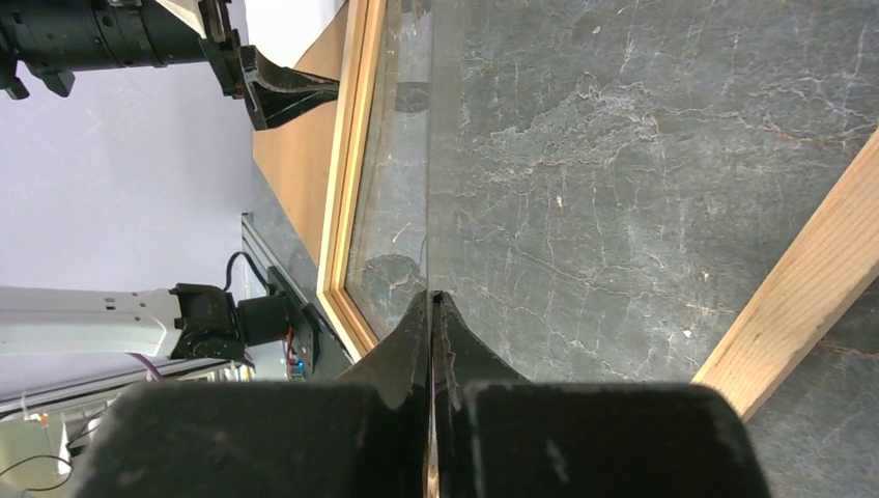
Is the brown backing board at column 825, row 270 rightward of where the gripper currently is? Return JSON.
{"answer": true}
